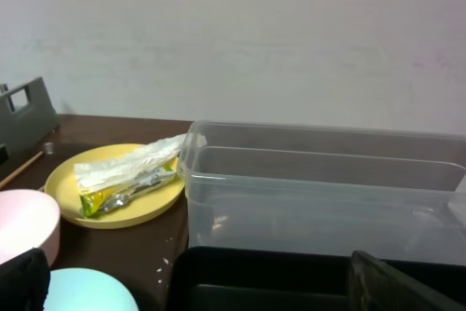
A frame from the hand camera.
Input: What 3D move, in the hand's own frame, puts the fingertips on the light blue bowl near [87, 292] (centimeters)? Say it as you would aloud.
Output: nine centimetres left, thirteen centimetres down and eleven centimetres forward
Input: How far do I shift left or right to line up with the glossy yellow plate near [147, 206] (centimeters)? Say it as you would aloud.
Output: six centimetres left
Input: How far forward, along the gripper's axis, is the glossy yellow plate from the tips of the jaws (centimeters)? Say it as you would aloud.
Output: twenty-five centimetres
